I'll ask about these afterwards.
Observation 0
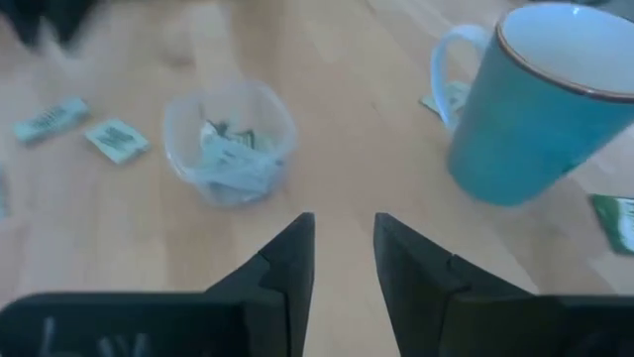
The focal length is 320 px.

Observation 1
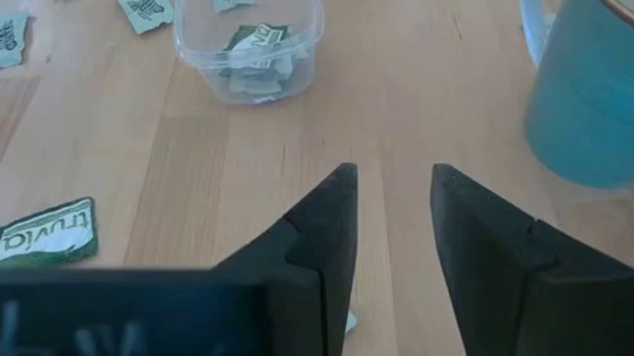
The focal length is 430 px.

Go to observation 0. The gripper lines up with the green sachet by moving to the right.
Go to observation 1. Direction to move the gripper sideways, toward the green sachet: left.
